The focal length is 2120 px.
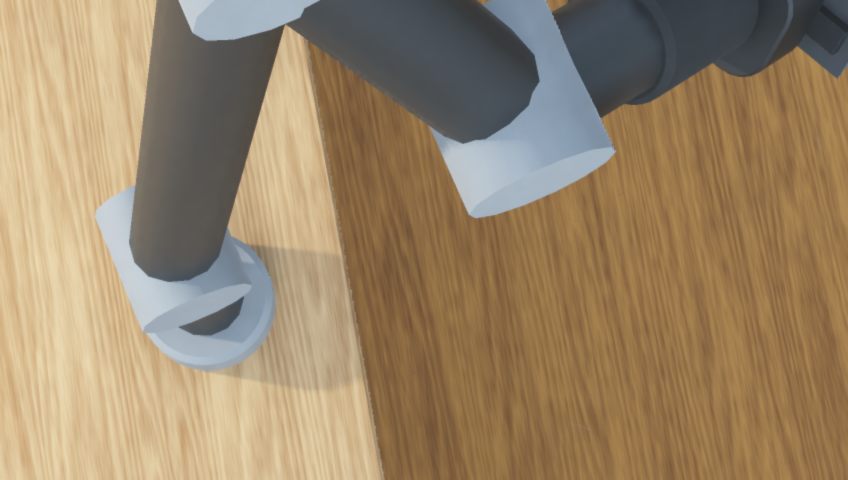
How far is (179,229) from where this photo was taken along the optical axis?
96.2cm

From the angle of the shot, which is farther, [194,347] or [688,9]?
[194,347]

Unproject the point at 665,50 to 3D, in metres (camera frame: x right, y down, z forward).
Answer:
(0.096, -0.075, 0.839)

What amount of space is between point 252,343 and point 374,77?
52.7 centimetres

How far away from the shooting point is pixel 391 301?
1.98 metres

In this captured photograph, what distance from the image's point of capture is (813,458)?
194.7 cm

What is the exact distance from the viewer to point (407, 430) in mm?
1953

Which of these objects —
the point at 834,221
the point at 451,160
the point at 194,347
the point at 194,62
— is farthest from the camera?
the point at 834,221

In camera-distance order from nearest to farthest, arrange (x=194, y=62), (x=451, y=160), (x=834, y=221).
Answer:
(x=194, y=62)
(x=451, y=160)
(x=834, y=221)

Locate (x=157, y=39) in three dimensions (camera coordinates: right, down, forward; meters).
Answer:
(-0.097, -0.073, 0.767)

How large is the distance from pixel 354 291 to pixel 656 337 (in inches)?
11.20

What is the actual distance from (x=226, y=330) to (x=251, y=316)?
17mm

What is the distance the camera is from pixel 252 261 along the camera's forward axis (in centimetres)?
124.6

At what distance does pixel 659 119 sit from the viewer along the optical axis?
2006mm

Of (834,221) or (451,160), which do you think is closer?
(451,160)

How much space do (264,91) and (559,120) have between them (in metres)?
0.12

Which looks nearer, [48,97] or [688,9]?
[688,9]

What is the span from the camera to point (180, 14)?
71.5 cm

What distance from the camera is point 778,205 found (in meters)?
1.99

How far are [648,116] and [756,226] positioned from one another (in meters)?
0.14

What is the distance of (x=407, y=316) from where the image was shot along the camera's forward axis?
6.470 feet

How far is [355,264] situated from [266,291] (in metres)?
0.74

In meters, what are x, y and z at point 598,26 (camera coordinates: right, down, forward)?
(0.068, -0.083, 0.821)
